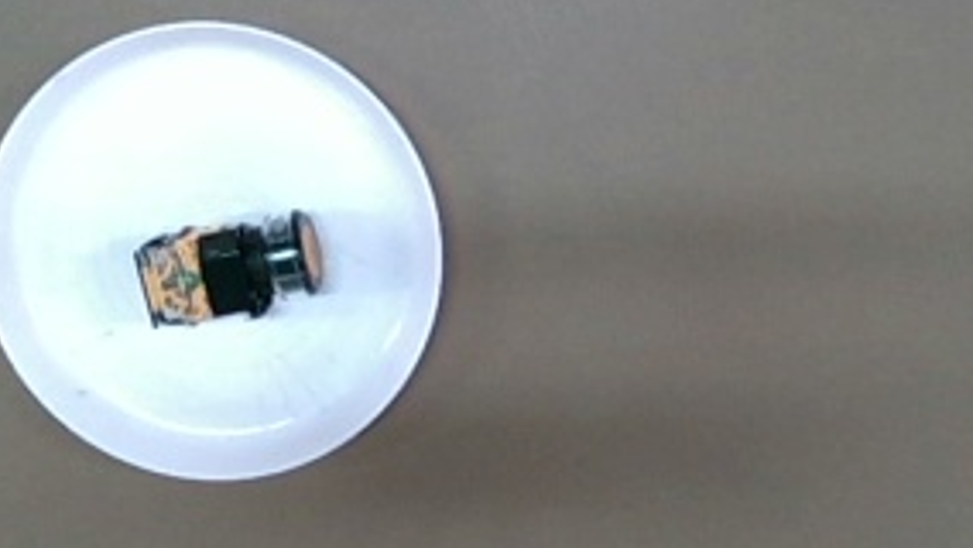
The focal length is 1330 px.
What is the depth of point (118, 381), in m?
0.549
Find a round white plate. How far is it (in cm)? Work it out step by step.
Location: (176, 125)
Edge pixels: (210, 25), (210, 477)
Size in pixels = 477 - 25 = 452 px
True size: about 18.4 cm
Distance = focal length * true size / size in pixels = 1330 * 18.4 / 452 = 54.1 cm
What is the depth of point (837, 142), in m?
0.526
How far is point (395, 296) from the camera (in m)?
0.536
